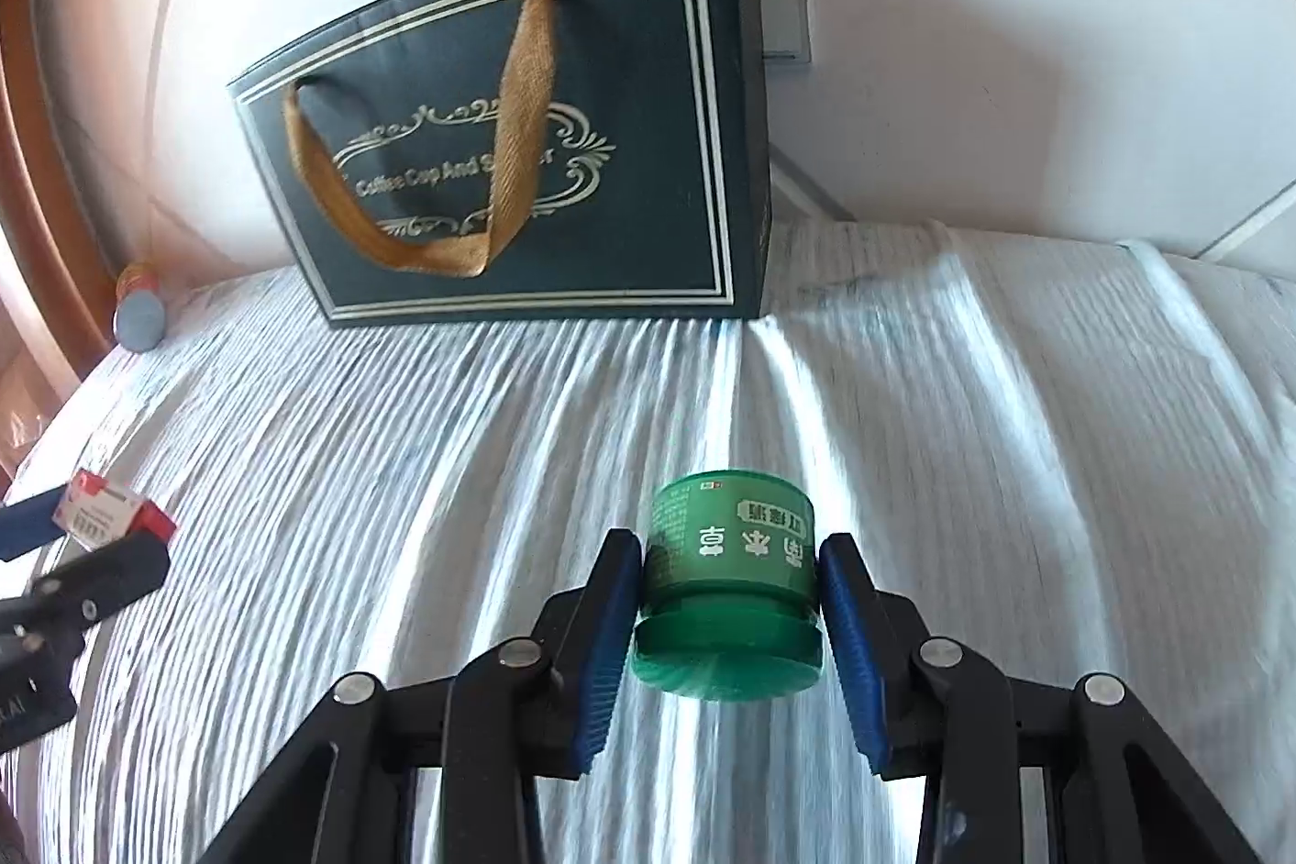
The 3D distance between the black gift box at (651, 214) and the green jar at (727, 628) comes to 0.181 metres.
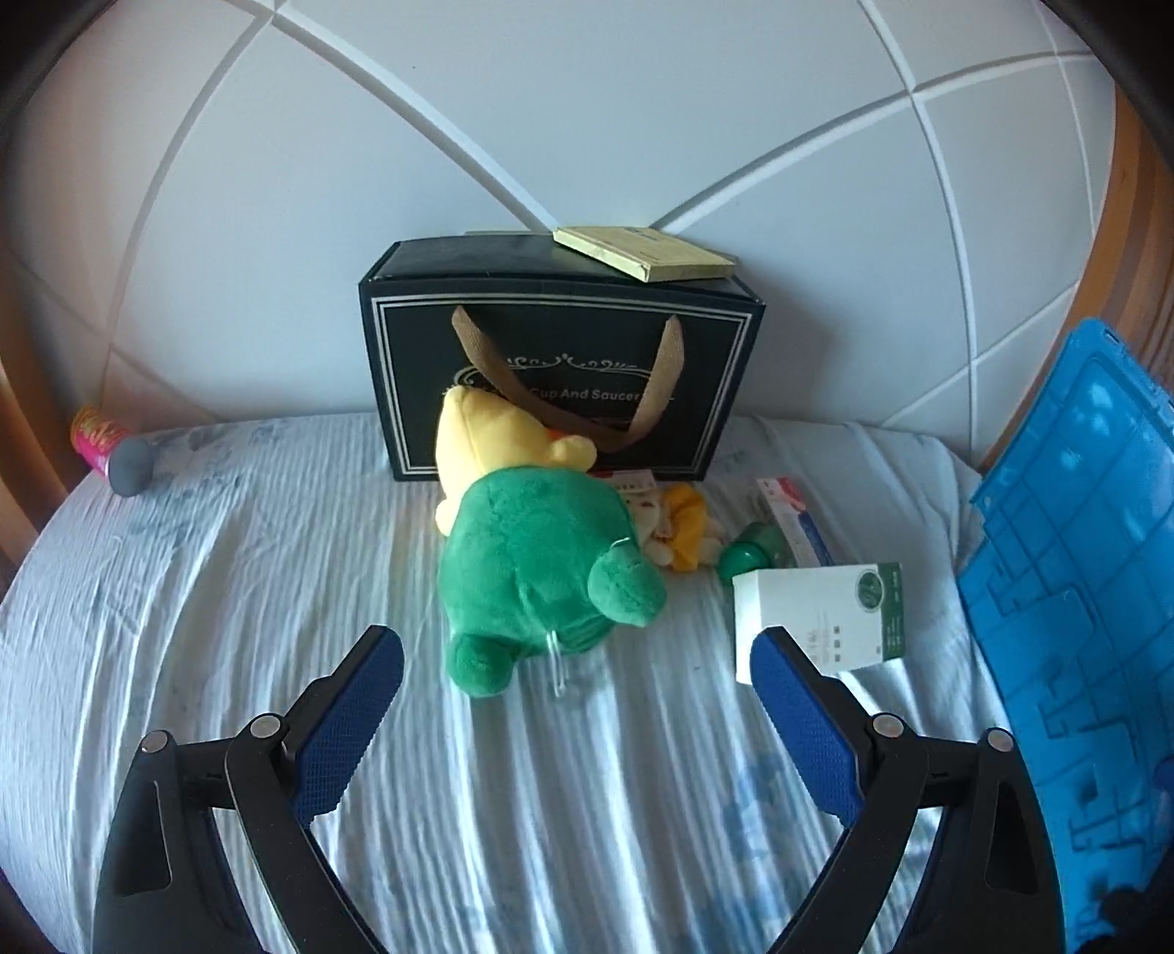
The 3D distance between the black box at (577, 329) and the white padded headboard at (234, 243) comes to 0.353 metres.
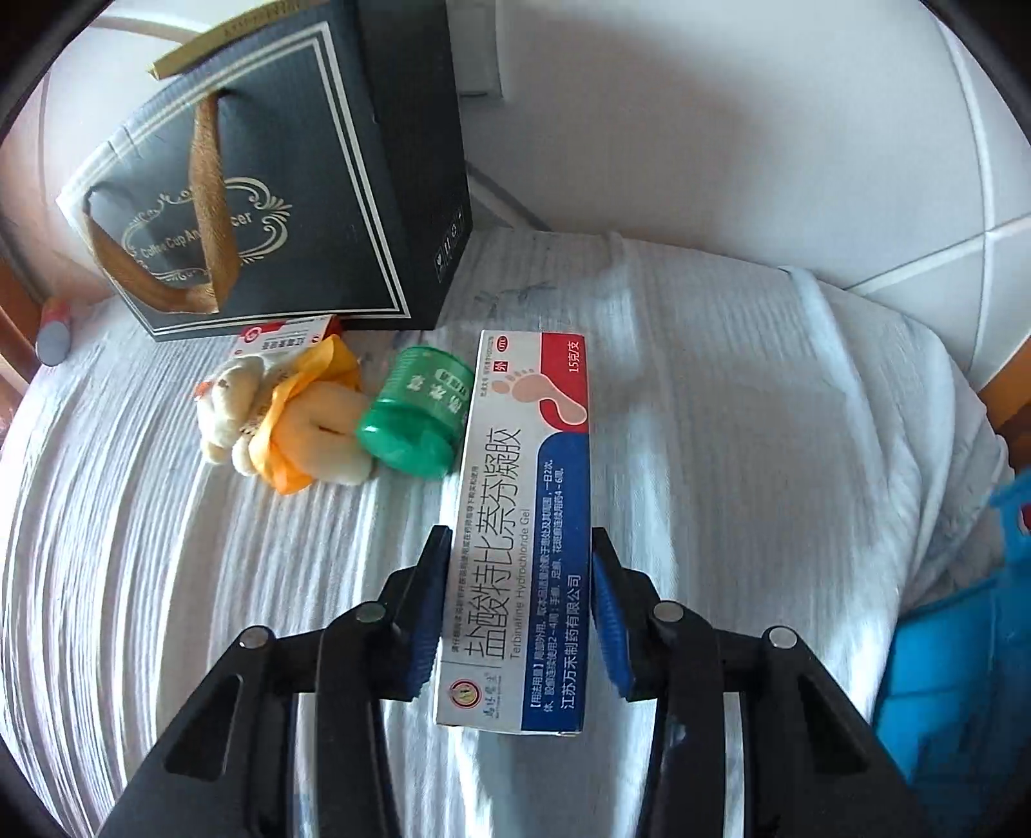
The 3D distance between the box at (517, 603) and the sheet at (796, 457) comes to 0.163 metres.
